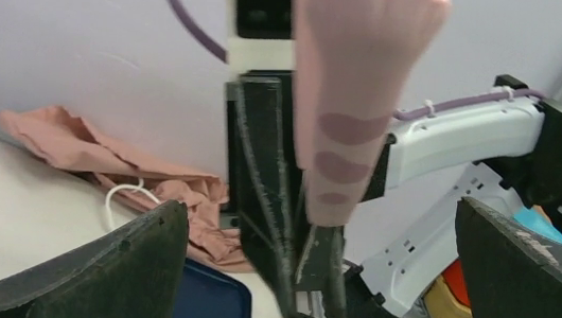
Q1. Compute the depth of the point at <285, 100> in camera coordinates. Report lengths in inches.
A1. 9.6 in

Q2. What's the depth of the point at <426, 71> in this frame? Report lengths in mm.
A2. 745 mm

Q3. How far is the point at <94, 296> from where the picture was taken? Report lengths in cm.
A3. 9.2 cm

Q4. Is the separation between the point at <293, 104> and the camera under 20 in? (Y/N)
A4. Y

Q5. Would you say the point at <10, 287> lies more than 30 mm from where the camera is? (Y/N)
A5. Y

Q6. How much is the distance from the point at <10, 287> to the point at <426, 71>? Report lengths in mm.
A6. 743 mm

